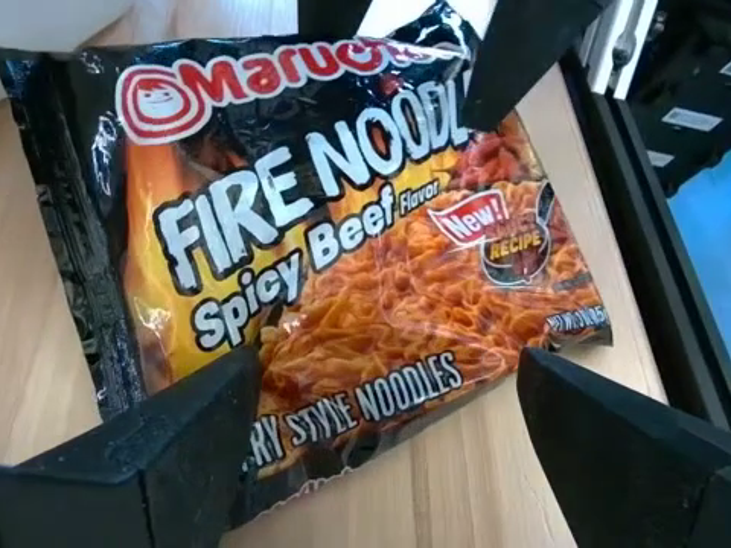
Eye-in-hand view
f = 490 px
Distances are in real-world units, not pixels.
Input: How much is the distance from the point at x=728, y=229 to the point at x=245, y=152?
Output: Close to 1.988 m.
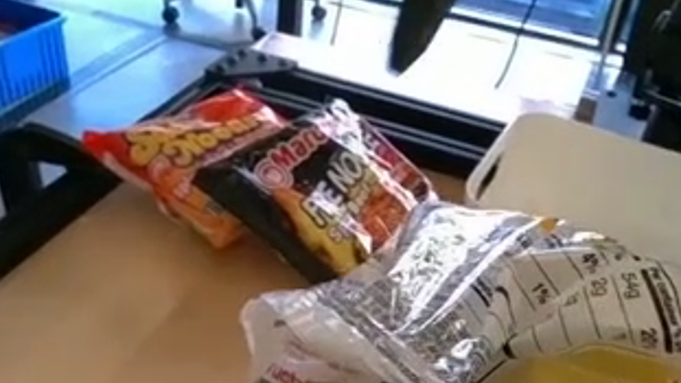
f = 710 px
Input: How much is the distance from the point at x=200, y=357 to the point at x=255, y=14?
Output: Close to 2.890 m.
